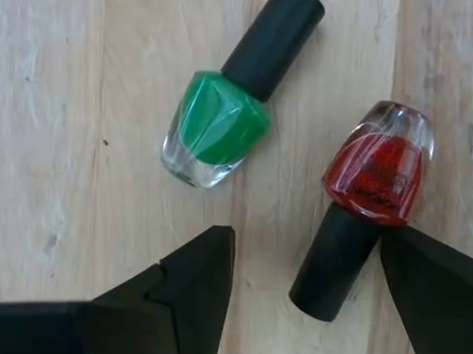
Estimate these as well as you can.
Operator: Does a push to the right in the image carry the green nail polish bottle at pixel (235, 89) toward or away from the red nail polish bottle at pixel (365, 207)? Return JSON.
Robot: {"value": "toward"}
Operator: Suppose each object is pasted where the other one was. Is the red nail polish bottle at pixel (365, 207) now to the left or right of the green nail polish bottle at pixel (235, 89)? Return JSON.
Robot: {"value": "left"}
